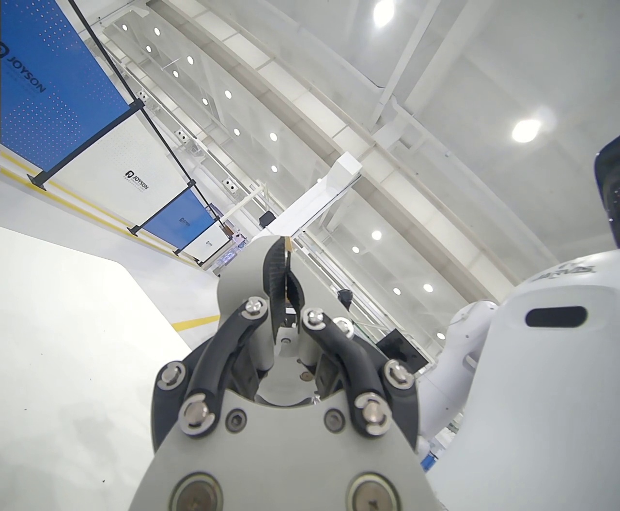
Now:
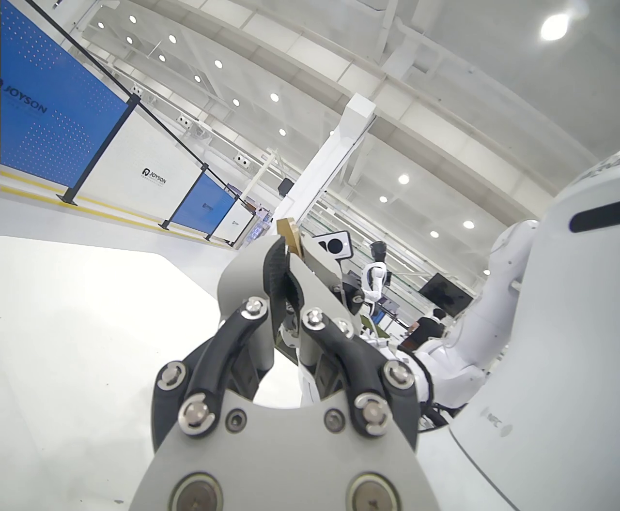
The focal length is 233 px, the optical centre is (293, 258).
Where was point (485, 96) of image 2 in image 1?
[455, 179]
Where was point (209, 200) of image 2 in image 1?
[187, 215]
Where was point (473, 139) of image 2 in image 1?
[441, 213]
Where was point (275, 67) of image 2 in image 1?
[280, 112]
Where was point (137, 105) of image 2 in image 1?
[139, 110]
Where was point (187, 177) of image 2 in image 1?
[171, 188]
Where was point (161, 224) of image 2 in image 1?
[130, 229]
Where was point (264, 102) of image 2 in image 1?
[263, 138]
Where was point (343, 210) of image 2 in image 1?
[317, 252]
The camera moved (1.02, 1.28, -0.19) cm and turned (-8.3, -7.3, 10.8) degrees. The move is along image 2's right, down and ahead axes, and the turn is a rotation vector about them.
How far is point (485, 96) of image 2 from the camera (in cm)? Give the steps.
Same point in image 1: (455, 179)
Lens distortion: too large to triangulate
Depth by eye ≈ 273.5 cm
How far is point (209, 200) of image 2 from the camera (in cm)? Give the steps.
Same point in image 1: (187, 215)
Lens distortion: small
Corrected for the turn = (187, 215) rotated by (8.3, 7.3, -10.8) degrees = (209, 200)
Disparity in x = 209 − 209 = 0 px, too small to triangulate
Depth by eye ≈ 398.9 cm
